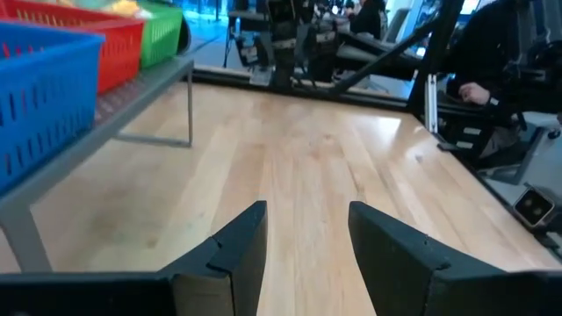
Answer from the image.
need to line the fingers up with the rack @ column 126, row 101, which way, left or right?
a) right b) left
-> b
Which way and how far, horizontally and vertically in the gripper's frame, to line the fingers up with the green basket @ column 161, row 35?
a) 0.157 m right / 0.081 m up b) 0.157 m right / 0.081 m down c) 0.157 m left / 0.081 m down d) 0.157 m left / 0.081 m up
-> d
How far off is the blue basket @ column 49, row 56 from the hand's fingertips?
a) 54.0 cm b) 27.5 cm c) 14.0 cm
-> c
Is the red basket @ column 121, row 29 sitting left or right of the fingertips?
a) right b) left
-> b
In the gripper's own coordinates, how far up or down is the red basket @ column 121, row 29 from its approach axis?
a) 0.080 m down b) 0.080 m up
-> b
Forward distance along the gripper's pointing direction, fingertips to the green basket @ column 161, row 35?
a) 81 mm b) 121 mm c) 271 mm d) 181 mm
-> c
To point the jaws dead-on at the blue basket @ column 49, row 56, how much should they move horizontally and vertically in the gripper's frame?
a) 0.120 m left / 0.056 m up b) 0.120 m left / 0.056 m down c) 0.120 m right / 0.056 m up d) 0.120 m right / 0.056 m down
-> a
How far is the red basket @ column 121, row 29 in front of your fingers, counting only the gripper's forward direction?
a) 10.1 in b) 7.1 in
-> b
